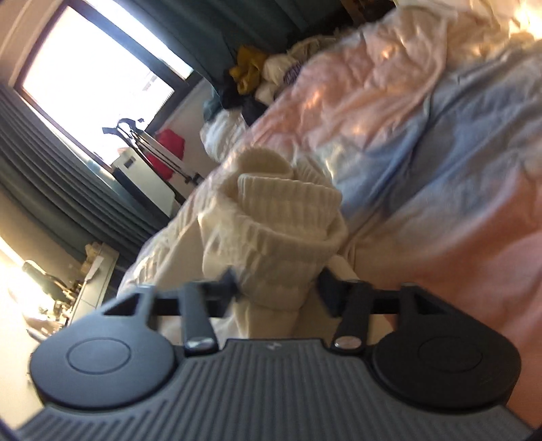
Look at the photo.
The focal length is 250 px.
Find the distance between point column 333, row 351 and the camera.
5.7 cm
What is the direct line distance between point column 388, row 190 and point column 383, row 77?
22.8 cm
Can you tell if point column 383, row 77 is closer to the camera than point column 391, row 184?
nope
Point column 231, row 91 — depth?
114.4 cm
Check whether point column 84, row 202 lies at a greater depth than point column 392, row 137.
yep
Point column 388, row 190 is how far from the camera?
23.1 cm
